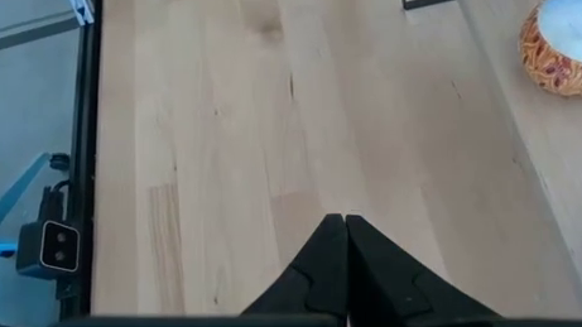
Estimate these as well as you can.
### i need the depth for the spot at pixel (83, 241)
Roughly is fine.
It's about 42 centimeters away.

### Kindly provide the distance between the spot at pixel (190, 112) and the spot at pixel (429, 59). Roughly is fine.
I get 27 centimeters.

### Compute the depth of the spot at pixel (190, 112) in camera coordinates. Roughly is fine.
It's roughly 47 centimeters from the lens.

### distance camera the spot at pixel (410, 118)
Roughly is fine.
I'd say 41 centimeters.

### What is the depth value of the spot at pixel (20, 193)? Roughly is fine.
Maybe 139 centimeters.

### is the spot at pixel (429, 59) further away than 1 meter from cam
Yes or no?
no

